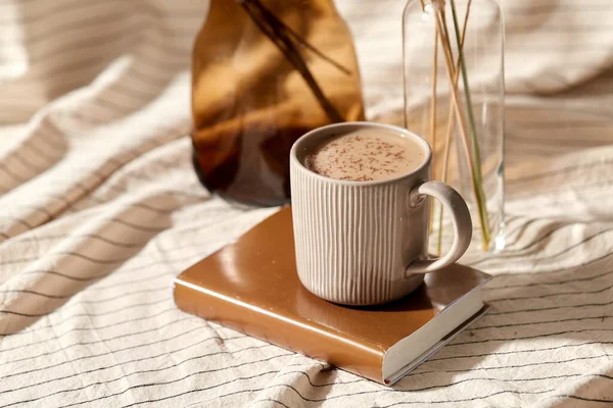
A gripper closing on the mug handle needs an opening of about 3.9 cm.
The maximum extent of the mug rim is roughly 8.4 cm.
End to end, the coffee with foam spans about 7.2 cm.
The real-world length of the brown book comes to approximately 17.8 cm.
The straight-line distance between the brown book at (321, 323) and the mug handle at (457, 218) is 10.5 cm.
The estimated depth of the ceramic mug from the camera is 75.6 cm.
